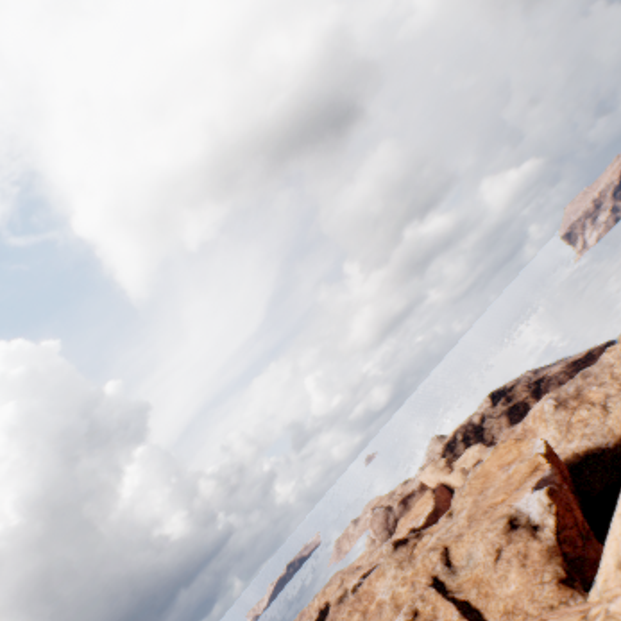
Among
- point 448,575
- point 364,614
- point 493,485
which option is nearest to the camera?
point 448,575

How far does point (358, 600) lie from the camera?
65.8 meters

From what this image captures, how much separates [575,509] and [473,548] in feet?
32.0

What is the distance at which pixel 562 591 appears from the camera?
36079mm

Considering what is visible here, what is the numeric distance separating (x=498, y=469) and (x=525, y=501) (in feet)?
48.1

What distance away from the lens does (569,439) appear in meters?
71.0

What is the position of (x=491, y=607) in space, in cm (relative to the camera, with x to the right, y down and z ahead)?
(1269, 2153, 4054)

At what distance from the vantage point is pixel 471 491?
59562 mm

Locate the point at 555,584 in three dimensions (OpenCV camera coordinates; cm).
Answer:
(1525, 1764, 3661)

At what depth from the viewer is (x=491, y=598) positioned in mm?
41238

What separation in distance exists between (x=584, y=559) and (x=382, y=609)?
27555 millimetres

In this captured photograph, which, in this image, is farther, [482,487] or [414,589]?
[482,487]

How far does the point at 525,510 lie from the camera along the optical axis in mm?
43575

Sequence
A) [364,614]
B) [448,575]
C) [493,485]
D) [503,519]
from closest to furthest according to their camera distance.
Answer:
1. [503,519]
2. [448,575]
3. [493,485]
4. [364,614]

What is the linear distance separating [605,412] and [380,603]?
3277cm

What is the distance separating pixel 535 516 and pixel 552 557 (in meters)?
4.28

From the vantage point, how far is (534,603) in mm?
36840

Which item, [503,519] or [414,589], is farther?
[414,589]

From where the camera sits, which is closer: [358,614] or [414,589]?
[414,589]

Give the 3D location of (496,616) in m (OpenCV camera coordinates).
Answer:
(12.65, 21.44, 39.18)

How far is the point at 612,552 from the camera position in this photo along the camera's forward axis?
28.4 m

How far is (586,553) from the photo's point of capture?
38650 millimetres

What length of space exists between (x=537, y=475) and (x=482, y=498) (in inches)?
311
